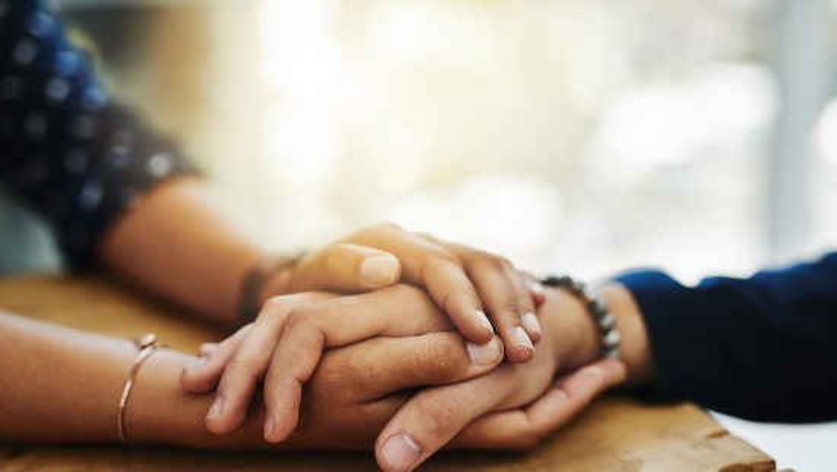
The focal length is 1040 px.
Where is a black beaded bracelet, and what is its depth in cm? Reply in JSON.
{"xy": [595, 312], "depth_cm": 58.2}
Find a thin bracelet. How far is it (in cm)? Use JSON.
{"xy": [139, 361], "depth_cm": 52.4}
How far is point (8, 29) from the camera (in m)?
0.74
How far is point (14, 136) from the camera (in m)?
0.76
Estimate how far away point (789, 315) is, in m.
0.59
